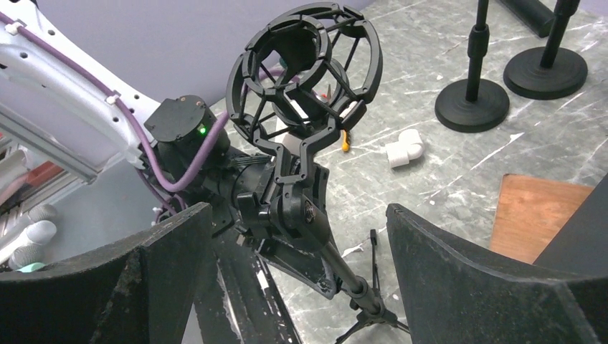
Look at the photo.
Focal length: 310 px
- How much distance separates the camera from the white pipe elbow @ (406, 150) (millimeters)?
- 471 millimeters.
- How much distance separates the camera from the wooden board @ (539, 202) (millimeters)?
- 387 millimeters.
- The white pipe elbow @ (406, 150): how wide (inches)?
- 2.2 inches.
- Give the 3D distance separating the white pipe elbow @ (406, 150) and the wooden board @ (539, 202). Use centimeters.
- 18.0 centimeters.
